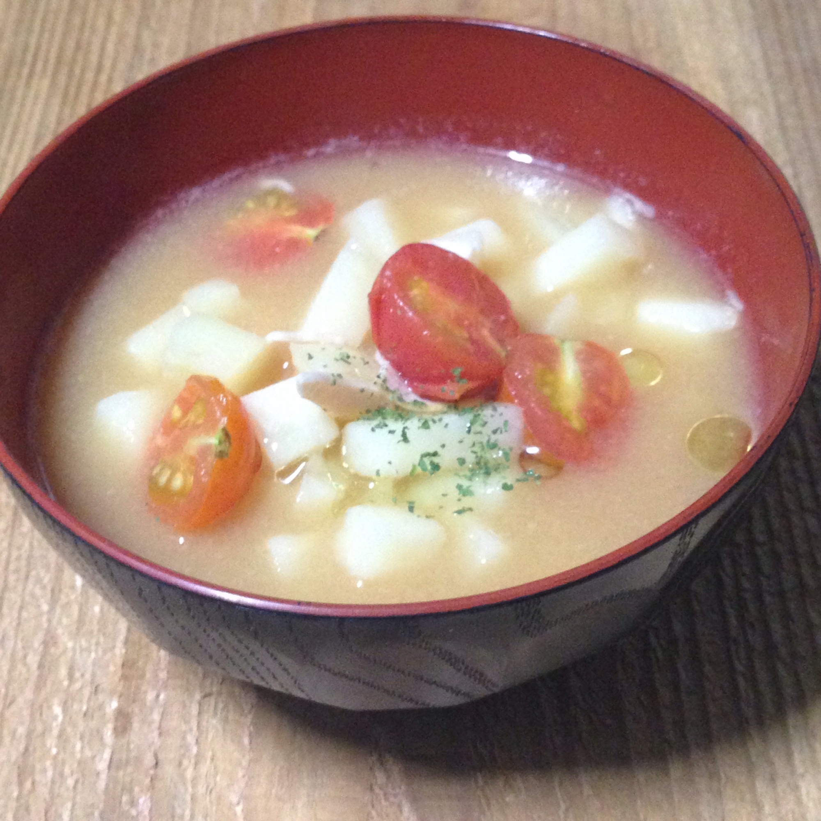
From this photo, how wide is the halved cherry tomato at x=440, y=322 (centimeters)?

2.3 centimeters.

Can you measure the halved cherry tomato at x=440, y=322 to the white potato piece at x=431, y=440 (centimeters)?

1.7 centimeters.

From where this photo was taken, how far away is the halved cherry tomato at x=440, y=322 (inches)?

7.9 inches.

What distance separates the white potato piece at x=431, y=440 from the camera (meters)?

0.194 meters.

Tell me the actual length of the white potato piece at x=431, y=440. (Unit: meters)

0.025 meters.

